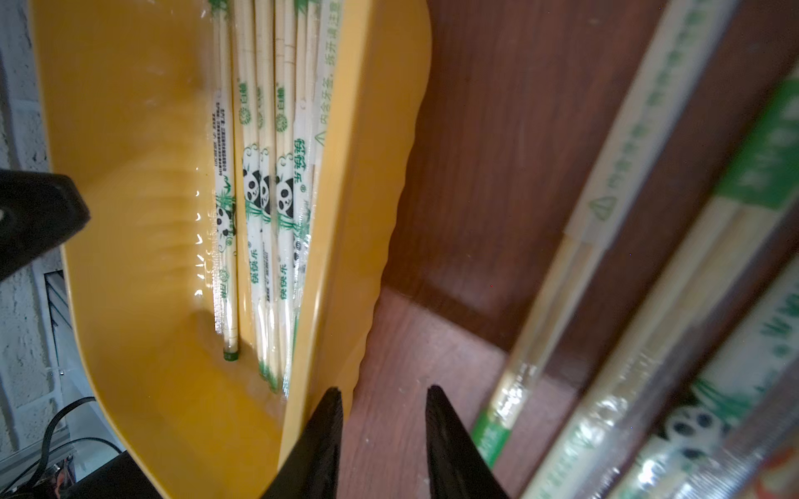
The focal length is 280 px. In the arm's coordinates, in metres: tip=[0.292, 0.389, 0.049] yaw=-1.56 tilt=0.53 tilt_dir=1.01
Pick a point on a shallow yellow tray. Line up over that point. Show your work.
Shallow yellow tray: at (123, 63)
Spot straight below the gripper: (424, 357)
Error right in the picture ≈ -0.152 m
Error up in the picture ≈ 0.125 m
Picture right, in the arm's axes = (cos(yaw), sin(yaw)) = (cos(-1.56), sin(-1.56)) = (0.011, -1.000)
Picture up, in the arm's axes = (-sin(yaw), cos(yaw)) = (1.000, 0.011)
Move = error right × picture right + error up × picture up = -0.152 × (0.011, -1.000) + 0.125 × (1.000, 0.011) = (0.123, 0.153) m
New position = tip + move = (0.292, 0.389) + (0.123, 0.153) = (0.415, 0.542) m
Distance to move = √(0.123² + 0.153²) = 0.196 m
Lined up before the move (within 0.02 m)? 0.196 ≥ 0.02, so no
